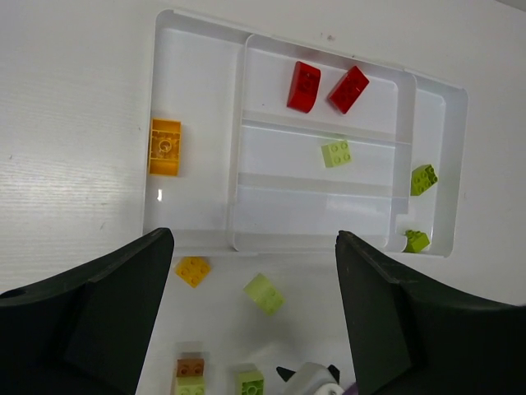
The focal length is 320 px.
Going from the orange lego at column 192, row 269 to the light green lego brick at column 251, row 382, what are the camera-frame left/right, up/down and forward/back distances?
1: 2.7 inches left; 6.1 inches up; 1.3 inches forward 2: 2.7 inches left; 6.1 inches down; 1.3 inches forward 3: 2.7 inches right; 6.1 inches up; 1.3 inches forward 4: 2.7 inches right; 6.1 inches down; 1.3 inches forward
4

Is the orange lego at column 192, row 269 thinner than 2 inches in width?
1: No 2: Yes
2

